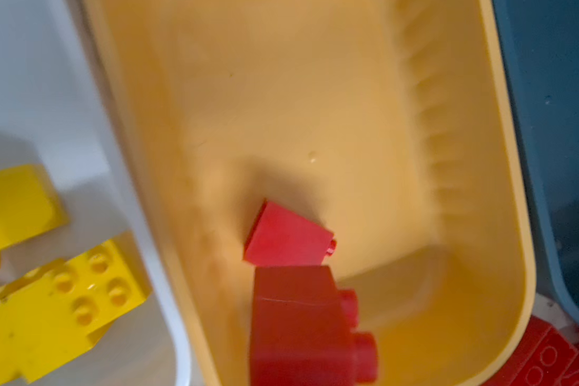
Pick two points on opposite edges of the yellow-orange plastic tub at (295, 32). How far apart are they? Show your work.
True size ≈ 16.8 cm
Edge pixels: (137, 184), (511, 114)
Apparent size = √((511 - 137)² + (184 - 114)²) = 380 px
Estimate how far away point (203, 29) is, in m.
0.18
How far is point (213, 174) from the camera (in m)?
0.19
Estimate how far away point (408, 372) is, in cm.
18.6
